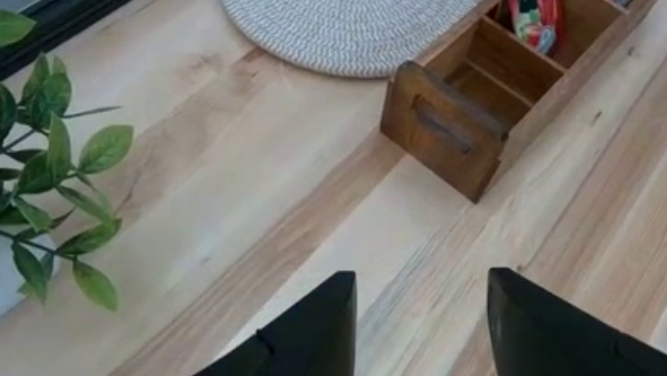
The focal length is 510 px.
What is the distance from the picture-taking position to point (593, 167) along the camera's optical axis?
31.9 cm

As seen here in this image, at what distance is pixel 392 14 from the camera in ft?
1.212

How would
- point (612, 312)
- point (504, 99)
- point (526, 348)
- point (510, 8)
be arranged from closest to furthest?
point (526, 348) < point (612, 312) < point (510, 8) < point (504, 99)

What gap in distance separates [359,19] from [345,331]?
0.315 meters

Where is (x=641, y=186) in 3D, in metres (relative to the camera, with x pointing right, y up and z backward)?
(0.199, 0.001, -0.312)

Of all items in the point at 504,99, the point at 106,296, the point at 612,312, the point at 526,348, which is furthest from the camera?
the point at 504,99

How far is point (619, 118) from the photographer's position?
33.8 cm

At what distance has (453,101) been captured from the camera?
0.264 metres

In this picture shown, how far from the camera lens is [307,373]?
0.212 ft

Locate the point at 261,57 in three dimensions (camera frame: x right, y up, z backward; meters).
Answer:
(-0.048, 0.089, -0.356)

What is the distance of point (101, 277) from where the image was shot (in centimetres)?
23.3

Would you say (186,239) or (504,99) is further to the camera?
(504,99)

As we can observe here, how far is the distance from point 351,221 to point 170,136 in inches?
4.87

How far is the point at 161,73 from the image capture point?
34.6 cm

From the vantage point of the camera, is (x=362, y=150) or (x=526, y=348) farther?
(x=362, y=150)

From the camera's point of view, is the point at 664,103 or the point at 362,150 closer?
the point at 362,150

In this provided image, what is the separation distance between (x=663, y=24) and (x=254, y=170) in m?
0.340

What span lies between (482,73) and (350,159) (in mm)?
112

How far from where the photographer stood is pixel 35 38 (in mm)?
345

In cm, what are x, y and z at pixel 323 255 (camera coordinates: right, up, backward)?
(-0.5, -3.8, -28.6)

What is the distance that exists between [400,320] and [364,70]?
16.9 cm

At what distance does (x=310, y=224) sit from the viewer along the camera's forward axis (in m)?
0.296

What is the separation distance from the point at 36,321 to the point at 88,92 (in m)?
0.146
